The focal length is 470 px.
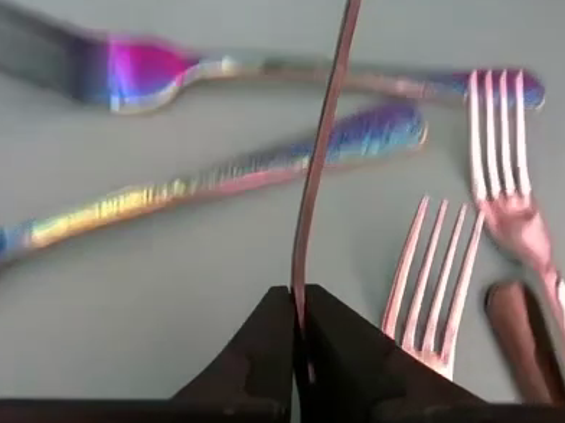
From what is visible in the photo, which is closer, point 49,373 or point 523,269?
point 49,373

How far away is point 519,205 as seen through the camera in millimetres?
168

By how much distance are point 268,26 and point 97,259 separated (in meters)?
0.099

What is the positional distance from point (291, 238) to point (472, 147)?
0.079 m

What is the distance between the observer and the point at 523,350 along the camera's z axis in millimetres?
145

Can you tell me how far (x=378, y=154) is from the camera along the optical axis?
0.519 feet

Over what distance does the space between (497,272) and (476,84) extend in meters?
0.073

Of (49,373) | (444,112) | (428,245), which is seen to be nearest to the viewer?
(49,373)

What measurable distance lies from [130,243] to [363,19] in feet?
0.397

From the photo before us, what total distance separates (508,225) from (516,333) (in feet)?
0.121

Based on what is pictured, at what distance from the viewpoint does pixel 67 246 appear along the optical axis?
0.387 ft

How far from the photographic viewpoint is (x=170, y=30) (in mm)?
151

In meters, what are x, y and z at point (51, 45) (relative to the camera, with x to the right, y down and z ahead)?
(-0.068, -0.049, 0.134)

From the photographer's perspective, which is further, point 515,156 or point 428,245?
point 515,156

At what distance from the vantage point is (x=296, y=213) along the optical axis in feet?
0.463

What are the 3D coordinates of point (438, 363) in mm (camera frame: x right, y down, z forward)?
(45, 44, 136)

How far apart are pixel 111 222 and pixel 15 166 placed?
0.099 feet

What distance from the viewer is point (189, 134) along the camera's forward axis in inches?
5.51

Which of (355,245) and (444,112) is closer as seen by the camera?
(355,245)

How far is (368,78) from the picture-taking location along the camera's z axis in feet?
0.551

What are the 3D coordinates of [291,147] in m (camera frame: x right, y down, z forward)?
(0.003, -0.020, 0.149)

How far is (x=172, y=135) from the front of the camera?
0.453ft

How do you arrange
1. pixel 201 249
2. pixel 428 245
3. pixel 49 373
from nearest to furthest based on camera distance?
pixel 49 373 → pixel 201 249 → pixel 428 245
